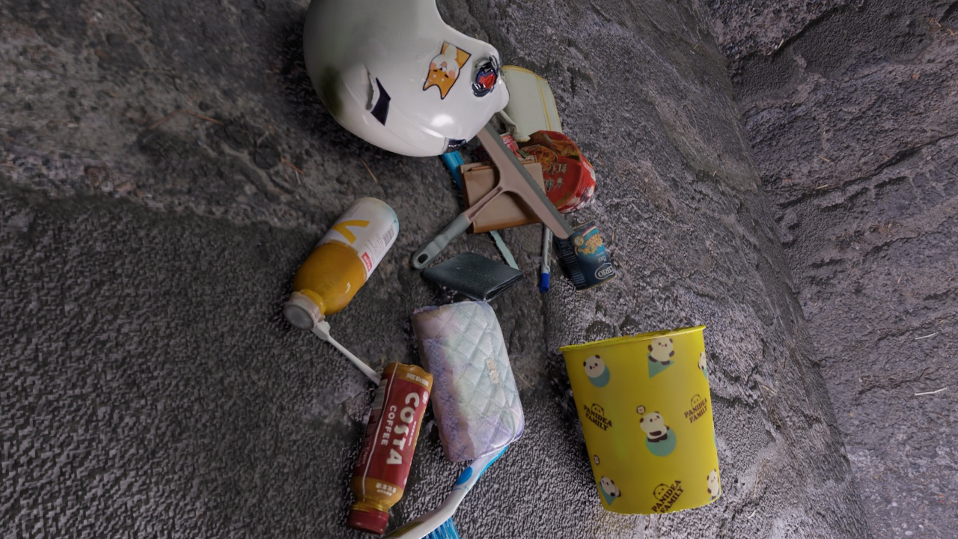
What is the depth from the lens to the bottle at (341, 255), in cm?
76.0
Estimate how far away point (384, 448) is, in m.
0.706
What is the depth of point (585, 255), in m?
1.180
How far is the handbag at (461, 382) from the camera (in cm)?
87.0
